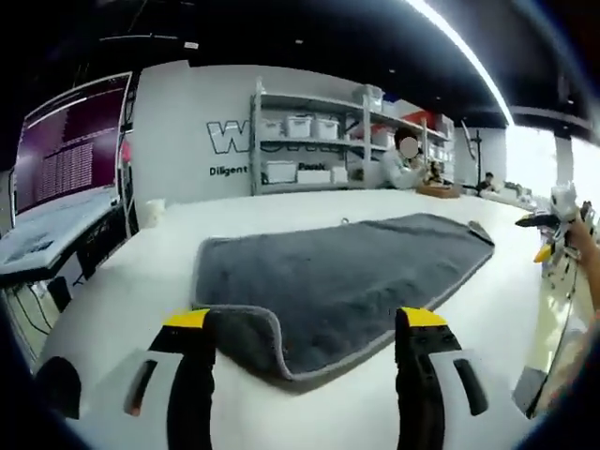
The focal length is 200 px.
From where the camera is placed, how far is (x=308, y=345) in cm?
15.1

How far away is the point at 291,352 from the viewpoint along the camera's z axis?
14.2 cm

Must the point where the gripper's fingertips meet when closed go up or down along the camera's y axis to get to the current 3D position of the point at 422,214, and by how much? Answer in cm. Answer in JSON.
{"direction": "up", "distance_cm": 8.6}

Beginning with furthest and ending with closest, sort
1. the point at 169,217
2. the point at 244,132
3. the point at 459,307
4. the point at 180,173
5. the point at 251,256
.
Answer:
the point at 244,132
the point at 180,173
the point at 169,217
the point at 251,256
the point at 459,307

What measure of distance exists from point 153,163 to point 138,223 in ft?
2.67

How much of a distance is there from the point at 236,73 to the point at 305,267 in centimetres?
304.9

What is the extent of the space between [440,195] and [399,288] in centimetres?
124.0

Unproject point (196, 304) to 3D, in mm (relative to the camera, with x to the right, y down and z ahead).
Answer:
(-126, 93, 194)

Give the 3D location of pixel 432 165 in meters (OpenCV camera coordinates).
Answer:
(1.027, -0.471, 1.297)

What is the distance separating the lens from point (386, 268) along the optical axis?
27.6cm

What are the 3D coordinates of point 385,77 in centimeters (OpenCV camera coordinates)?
(148.2, -266.6, 264.5)

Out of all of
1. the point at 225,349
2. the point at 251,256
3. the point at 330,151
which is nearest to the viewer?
the point at 225,349

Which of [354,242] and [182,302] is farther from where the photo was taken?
[354,242]

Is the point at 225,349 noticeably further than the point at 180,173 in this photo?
No

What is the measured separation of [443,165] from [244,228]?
4972 millimetres

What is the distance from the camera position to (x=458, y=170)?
13.836ft

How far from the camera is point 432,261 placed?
0.29 m

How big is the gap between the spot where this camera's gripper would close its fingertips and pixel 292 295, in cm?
10.3

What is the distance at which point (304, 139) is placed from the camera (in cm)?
215.3

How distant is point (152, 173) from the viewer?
1951mm

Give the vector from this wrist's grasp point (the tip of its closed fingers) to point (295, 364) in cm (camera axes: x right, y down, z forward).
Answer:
(-0.4, 6.1, 0.7)

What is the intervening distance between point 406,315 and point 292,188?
7.938 feet

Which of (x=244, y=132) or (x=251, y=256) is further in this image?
(x=244, y=132)

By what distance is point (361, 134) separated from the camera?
9.924 feet

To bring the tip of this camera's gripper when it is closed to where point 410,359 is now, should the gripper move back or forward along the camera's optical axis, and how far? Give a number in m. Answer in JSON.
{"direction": "back", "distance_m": 0.065}

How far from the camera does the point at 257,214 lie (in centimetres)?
65.8

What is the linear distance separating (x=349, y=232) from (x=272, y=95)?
216.4 cm
